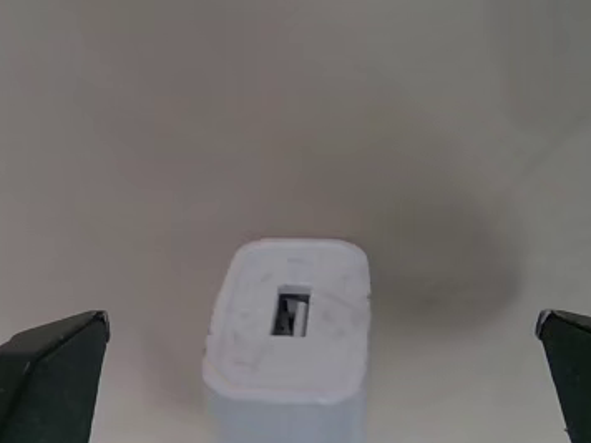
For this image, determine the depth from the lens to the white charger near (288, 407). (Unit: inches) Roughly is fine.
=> Close to 3 in.
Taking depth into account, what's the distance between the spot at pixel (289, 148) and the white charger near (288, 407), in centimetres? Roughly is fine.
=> Straight line: 4 cm.
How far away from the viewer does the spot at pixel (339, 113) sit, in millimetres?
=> 102 mm, roughly.
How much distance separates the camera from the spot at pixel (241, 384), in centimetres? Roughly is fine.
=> 9 cm, roughly.
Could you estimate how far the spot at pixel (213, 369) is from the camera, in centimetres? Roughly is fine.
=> Somewhere near 9 cm.
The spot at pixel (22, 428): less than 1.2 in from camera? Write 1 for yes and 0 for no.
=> 0
